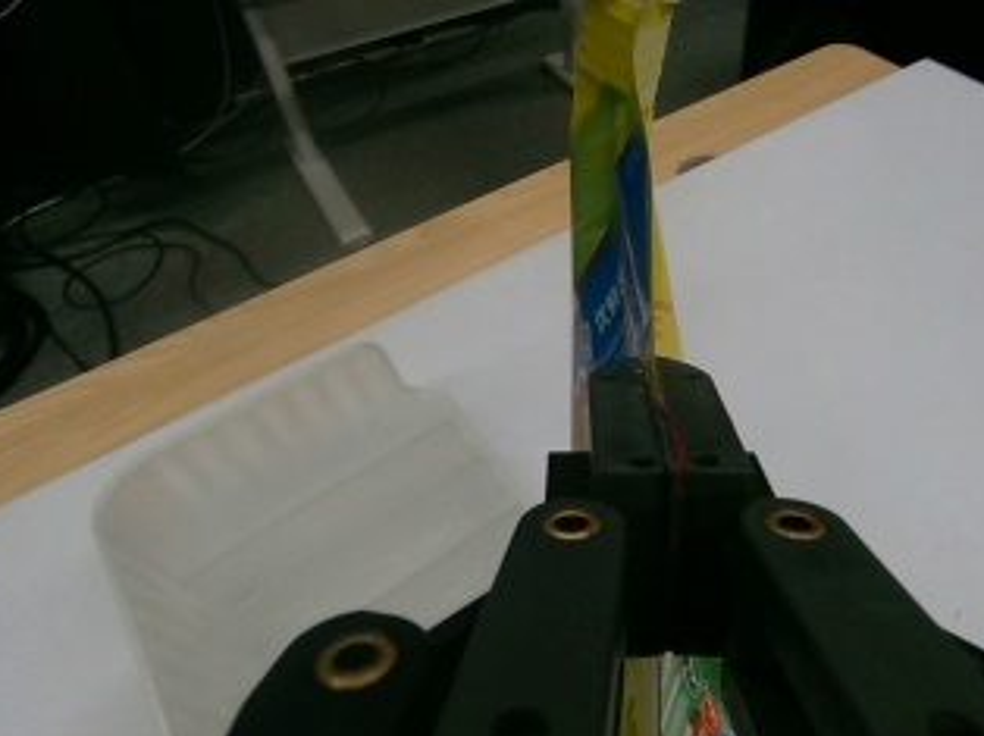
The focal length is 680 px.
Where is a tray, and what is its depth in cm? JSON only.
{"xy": [274, 518], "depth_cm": 31.4}
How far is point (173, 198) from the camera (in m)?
1.585
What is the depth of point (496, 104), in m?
1.757
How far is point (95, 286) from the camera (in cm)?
141.5
